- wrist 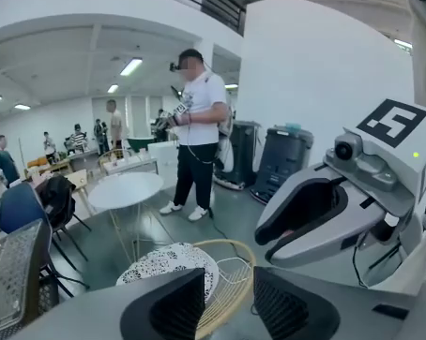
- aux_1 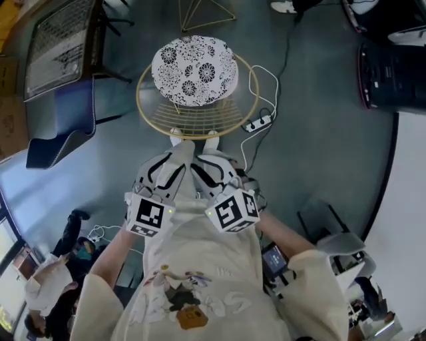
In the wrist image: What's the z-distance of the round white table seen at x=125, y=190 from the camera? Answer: The camera is 834 millimetres from the round white table seen at x=125, y=190.
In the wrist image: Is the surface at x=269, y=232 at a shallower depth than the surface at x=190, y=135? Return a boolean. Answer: True
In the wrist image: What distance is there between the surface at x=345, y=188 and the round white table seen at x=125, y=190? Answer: Looks like 1007 millimetres.
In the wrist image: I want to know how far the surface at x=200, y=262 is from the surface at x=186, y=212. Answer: roughly 1092 millimetres
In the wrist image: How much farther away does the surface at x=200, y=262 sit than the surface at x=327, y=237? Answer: The surface at x=200, y=262 is 502 millimetres farther back.
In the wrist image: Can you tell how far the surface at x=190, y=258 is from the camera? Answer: It's 594 millimetres away.
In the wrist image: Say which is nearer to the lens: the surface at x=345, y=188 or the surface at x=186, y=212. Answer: It's the surface at x=345, y=188.
